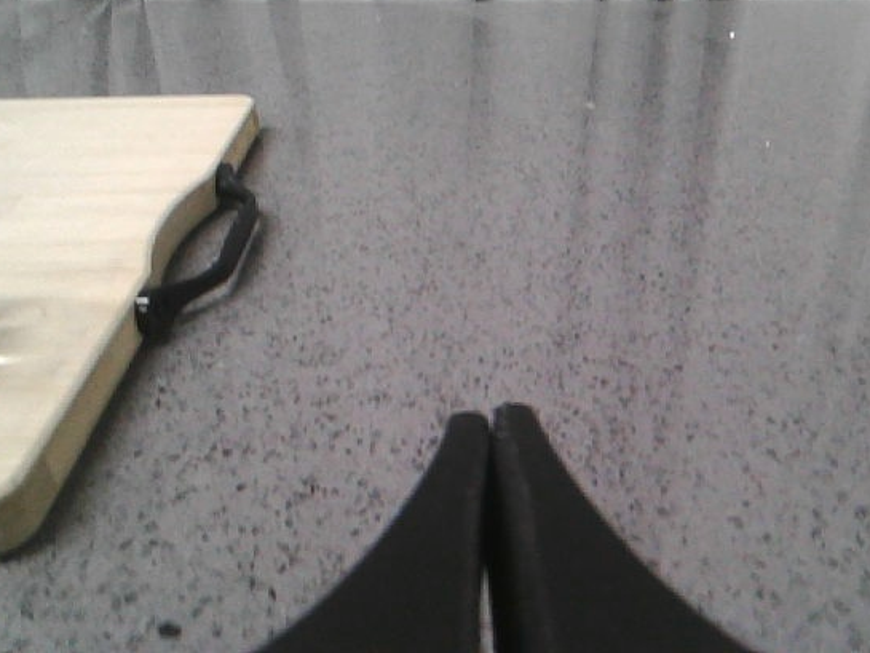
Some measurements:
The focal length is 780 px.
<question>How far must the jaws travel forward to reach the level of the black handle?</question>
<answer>Approximately 5 inches.</answer>
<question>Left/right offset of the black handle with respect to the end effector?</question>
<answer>Left by 4 inches.</answer>
